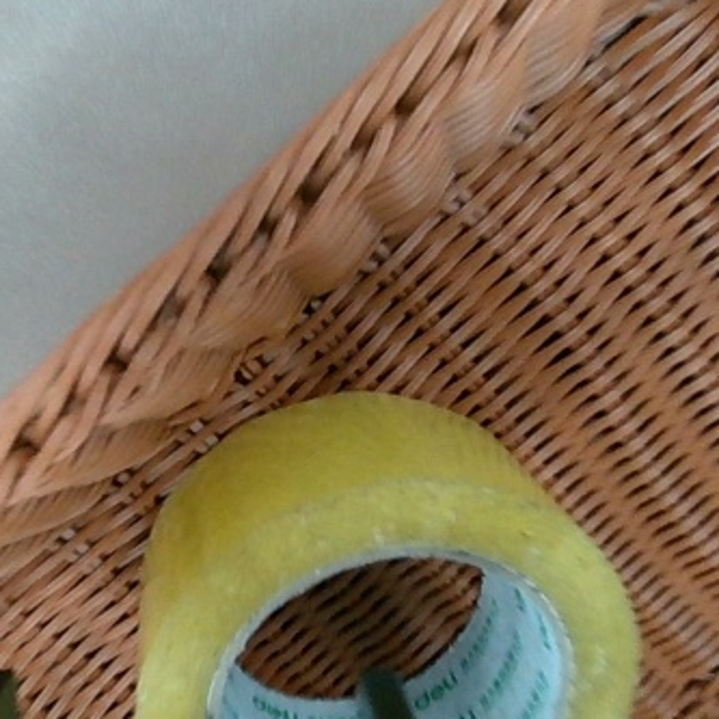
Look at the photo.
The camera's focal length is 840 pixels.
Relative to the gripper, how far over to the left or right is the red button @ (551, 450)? Not in frame.
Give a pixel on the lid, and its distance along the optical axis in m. No lid in this image.
